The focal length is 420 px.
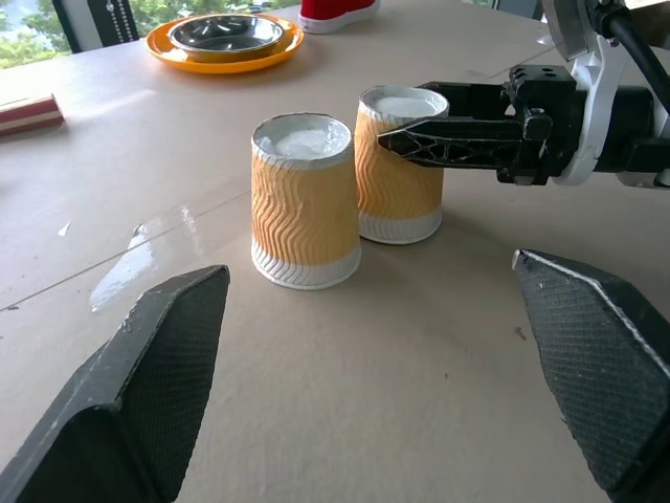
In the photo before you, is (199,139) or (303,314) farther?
(199,139)

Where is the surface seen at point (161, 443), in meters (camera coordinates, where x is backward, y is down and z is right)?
(-0.067, 0.031, -0.029)

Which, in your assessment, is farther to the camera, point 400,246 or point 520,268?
point 400,246

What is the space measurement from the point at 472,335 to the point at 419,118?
0.13 m

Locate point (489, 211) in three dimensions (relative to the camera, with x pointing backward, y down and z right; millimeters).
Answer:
(-323, -34, 121)

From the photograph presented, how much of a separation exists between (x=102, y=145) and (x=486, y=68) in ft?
1.49

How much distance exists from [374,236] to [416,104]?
92 mm

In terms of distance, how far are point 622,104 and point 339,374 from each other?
0.684 feet

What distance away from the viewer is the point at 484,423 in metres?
0.21

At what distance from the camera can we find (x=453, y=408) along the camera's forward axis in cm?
21.4

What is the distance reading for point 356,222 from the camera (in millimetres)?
258

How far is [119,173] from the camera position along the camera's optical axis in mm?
356

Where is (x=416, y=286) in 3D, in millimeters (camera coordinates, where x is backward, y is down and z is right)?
(-267, 21, 52)

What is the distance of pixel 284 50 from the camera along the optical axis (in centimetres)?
52.5

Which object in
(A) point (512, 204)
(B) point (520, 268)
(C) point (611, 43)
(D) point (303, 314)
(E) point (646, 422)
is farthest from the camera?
(A) point (512, 204)

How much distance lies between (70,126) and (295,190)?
0.33 metres

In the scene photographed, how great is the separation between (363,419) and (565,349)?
14.7 centimetres

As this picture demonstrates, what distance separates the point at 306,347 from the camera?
0.23 metres

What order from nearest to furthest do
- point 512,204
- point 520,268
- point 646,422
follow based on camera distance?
point 646,422
point 520,268
point 512,204

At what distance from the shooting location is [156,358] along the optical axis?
6.6 centimetres

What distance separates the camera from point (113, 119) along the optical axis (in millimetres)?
422

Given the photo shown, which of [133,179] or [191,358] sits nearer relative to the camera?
[191,358]

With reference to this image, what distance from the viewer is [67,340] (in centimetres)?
23.0
